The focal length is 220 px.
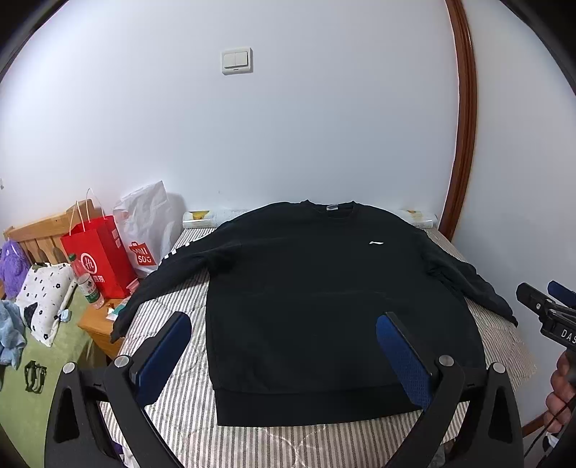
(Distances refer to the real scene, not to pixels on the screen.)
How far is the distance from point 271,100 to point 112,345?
2.917 ft

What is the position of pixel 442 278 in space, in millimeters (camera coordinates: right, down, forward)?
(374, 72, 419)

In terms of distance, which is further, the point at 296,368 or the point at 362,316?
the point at 362,316

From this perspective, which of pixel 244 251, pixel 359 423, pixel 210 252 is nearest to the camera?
pixel 359 423

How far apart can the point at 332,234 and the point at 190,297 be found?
1.285 ft

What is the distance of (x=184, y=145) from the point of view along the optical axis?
0.573m

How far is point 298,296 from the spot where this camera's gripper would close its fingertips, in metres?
0.282

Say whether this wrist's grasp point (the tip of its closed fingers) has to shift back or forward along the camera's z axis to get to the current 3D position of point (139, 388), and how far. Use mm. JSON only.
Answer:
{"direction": "back", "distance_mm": 74}

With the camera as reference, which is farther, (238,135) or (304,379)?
(238,135)

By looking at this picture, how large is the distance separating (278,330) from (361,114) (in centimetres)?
60.9

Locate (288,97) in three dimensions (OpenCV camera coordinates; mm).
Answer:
(16, -419, 515)

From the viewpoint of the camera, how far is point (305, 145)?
0.593 meters

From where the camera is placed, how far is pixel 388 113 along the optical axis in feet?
1.733

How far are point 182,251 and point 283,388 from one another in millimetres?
396

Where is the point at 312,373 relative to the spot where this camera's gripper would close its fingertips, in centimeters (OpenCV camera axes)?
(4.2, 14.2, 14.4)

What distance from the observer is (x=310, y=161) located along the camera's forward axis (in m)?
0.619

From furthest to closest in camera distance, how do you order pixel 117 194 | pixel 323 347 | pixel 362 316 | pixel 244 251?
1. pixel 117 194
2. pixel 244 251
3. pixel 362 316
4. pixel 323 347

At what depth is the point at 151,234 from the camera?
1.950 ft

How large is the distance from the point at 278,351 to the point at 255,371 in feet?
0.155

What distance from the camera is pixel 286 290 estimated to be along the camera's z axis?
1.371 ft

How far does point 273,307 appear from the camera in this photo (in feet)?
1.250

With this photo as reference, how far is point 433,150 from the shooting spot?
1.896 ft

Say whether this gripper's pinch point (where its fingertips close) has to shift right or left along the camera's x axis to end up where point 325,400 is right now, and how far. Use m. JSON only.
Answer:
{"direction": "right", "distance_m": 0.057}

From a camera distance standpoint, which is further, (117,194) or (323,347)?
(117,194)

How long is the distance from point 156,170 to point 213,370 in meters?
0.627

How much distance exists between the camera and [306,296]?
40.6cm

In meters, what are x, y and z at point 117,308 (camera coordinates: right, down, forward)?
(-0.541, 0.198, 0.561)
